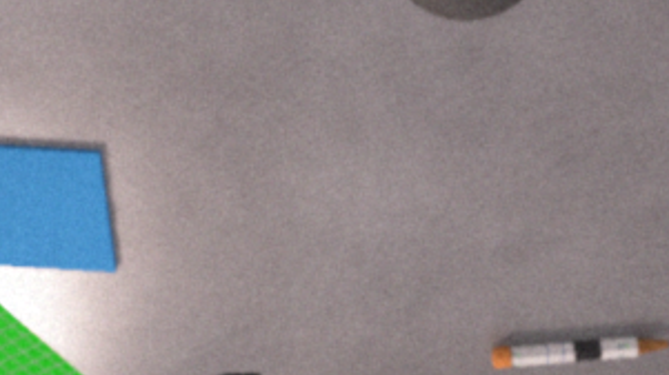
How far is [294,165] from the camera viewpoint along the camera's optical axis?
370 millimetres

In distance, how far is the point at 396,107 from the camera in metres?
0.35

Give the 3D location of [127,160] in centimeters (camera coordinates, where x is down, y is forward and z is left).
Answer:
(-1.0, 37.4, 8.0)

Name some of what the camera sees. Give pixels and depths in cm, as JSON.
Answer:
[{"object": "tile", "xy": [32, 205], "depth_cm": 38.4}, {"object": "pencil", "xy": [576, 351], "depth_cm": 40.7}]

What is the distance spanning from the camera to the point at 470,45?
0.34 meters

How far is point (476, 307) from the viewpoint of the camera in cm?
40.6

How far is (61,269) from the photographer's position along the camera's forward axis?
40.1 centimetres

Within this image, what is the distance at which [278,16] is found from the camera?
0.34m

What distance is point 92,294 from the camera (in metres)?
0.41

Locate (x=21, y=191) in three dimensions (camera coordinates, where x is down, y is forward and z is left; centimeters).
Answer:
(0.2, 38.1, 12.2)

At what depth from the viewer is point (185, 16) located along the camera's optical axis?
339mm
